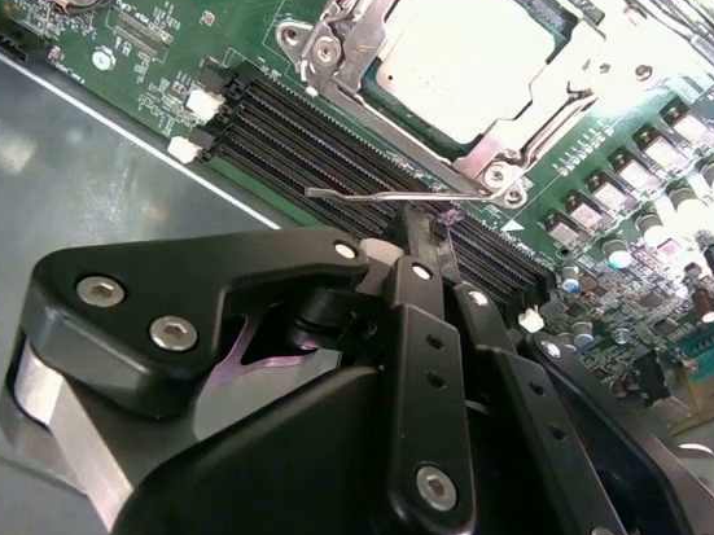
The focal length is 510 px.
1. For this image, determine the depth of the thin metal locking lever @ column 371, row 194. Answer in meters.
0.194
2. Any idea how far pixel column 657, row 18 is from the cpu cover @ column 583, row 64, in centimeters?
2.2
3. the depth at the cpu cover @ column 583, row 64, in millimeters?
147
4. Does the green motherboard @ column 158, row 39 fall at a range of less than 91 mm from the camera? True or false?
False
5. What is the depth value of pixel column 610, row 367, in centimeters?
22.9
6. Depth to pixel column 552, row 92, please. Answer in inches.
6.0
